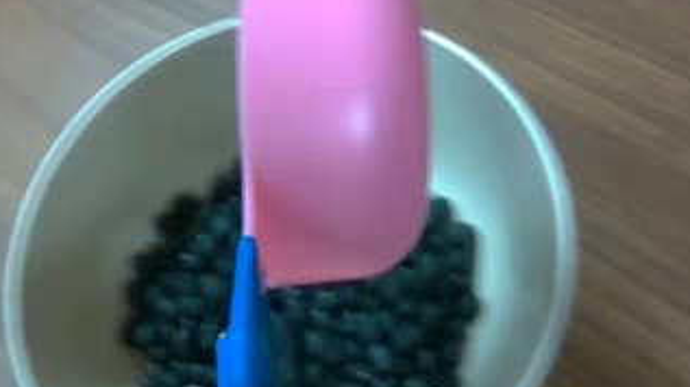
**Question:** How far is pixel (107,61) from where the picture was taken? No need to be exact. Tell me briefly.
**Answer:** Along the camera's viewing axis, pixel (107,61) is 39 centimeters out.

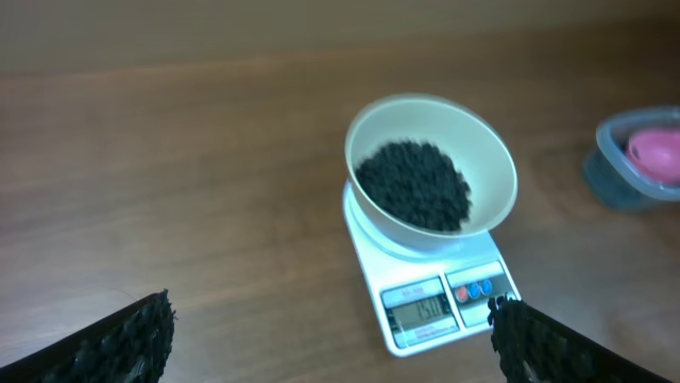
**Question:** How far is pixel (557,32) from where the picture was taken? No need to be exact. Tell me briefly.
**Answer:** Along the camera's viewing axis, pixel (557,32) is 68 centimeters out.

